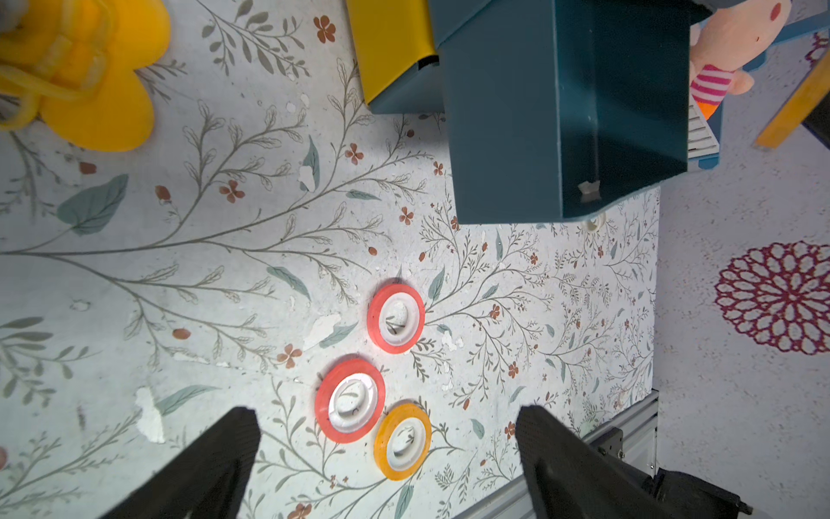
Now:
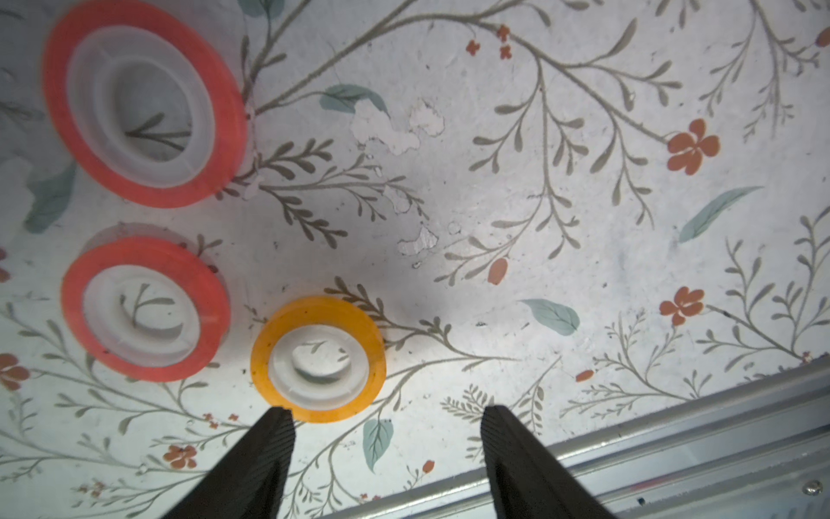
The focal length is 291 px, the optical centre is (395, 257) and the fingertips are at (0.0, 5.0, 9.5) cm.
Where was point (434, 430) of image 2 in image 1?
[428, 495]
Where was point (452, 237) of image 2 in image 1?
[457, 386]
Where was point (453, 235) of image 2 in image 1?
[457, 385]
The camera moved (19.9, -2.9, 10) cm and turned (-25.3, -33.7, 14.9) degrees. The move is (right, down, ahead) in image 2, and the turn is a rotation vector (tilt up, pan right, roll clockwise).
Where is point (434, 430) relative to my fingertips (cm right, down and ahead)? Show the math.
Match in image 1: (428, 495)
Lens distortion: small
With the camera's turn undone = (428, 495) rotated by (25.3, 33.7, -14.9) degrees = (660, 329)
Shift in x = 660 - 434 = 226 px
Pixels from centre = 660 - 395 = 265 px
Depth = (focal length * move right - pixels from centre * move ahead) / shift = (291 * 19.9 - 265 * 10) / 226 = (5790.9 - 2650) / 226 = 3140.9 / 226 = 13.9 cm
Right of the camera ~ 1.9 cm
Down from the camera ~ 7.8 cm
Offset = (right, down, depth) - fingertips = (1.9, 7.8, 13.9) - (0.0, 5.0, 9.5) = (1.9, 2.8, 4.4) cm
Would closing now pinch that exact spot? no
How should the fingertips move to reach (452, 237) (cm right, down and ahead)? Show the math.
Match in image 1: (457, 386)
Lens distortion: small
With the camera's turn undone = (457, 386) rotated by (25.3, 33.7, -14.9) degrees = (702, 216)
Shift in x = 702 - 452 = 250 px
Pixels from centre = 702 - 395 = 307 px
Depth = (focal length * move right - pixels from centre * move ahead) / shift = (291 * 19.9 - 307 * 10) / 250 = (5790.9 - 3070) / 250 = 2720.9 / 250 = 10.9 cm
Right of the camera = (x - centre x) * depth / focal length = (452 - 395) * 10.9 / 291 = 2.1 cm
Down from the camera = (y - centre y) * depth / focal length = (237 - 257) * 10.9 / 291 = -0.7 cm
Offset = (right, down, depth) - fingertips = (2.1, -0.7, 10.9) - (0.0, 5.0, 9.5) = (2.1, -5.7, 1.4) cm
Would closing now pinch that exact spot? no
